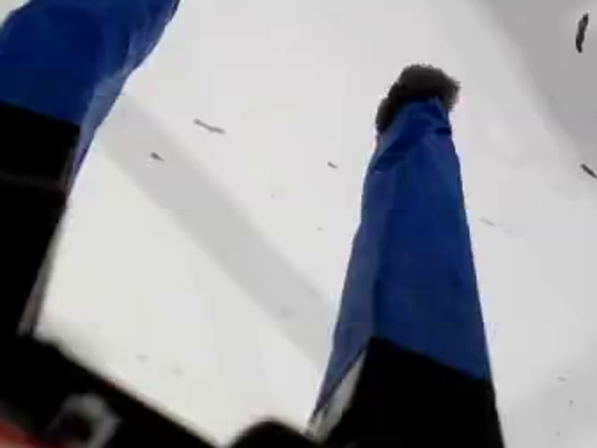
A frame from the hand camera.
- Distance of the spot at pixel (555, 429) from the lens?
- 32.7 cm
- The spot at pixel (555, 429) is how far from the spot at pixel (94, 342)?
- 20.9 cm
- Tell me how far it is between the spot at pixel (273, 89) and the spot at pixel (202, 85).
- 2.5 cm
